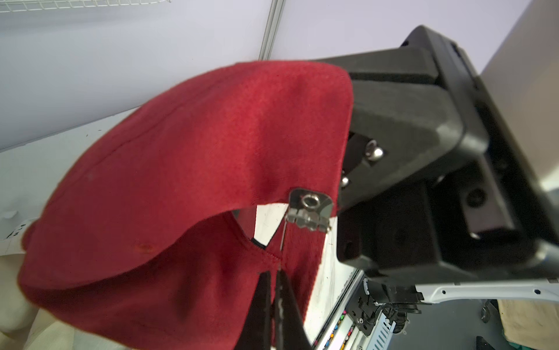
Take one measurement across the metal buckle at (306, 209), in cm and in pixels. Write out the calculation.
Physical span ≈ 1.6 cm
Edges: (288, 206), (331, 214)
Apparent span = √((331 − 288)² + (214 − 206)²) = 44 px
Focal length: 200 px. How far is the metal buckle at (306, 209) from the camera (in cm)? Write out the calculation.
Depth = focal length × physical span / apparent span = 200 × 1.6 / 44 = 7.3 cm
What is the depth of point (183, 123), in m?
0.062
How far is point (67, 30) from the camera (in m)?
0.369
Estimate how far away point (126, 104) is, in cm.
54.5
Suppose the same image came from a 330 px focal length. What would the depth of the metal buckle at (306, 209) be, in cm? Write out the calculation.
Depth = focal length × physical span / apparent span = 330 × 1.6 / 44 = 12.0 cm
